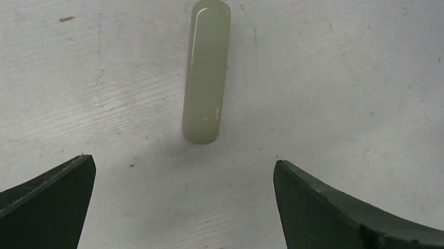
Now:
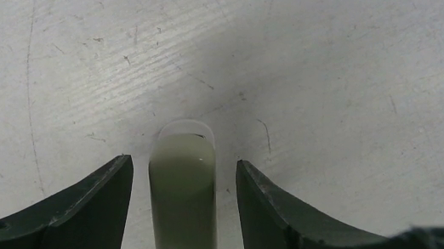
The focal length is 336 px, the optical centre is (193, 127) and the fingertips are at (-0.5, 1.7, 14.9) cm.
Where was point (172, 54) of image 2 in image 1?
out of view
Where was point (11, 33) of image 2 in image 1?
out of view
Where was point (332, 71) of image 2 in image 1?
[296, 0]
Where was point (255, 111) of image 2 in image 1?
[249, 18]
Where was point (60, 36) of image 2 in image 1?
out of view
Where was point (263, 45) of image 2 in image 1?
out of view
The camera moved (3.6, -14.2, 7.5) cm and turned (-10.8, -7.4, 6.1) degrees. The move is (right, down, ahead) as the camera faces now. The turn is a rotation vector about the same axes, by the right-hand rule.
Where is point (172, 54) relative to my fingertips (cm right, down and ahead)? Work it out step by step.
Match in image 1: out of view, so can't triangulate
Depth by eye ≈ 17.5 cm
Right of the camera = (x − centre x) × depth / focal length = (172 − 193) × 17.5 / 336 = -1.1 cm
Down from the camera = (y − centre y) × depth / focal length = (54 − 127) × 17.5 / 336 = -3.8 cm
From the fingertips = (right, down, depth) − fingertips = (-1.1, -3.8, 17.5) − (-0.5, 1.7, 14.9) = (-0.6, -5.5, 2.6) cm
If I closed now, would that point be between the fingertips? no
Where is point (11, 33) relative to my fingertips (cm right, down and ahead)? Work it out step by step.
Match in image 1: out of view, so can't triangulate
Depth by eye ≈ 17.6 cm
Right of the camera ≈ -9.7 cm
Down from the camera ≈ -5.0 cm
From the fingertips = (right, down, depth) − fingertips = (-9.7, -5.0, 17.6) − (-0.5, 1.7, 14.9) = (-9.2, -6.7, 2.7) cm
If I closed now, would that point be between the fingertips? no
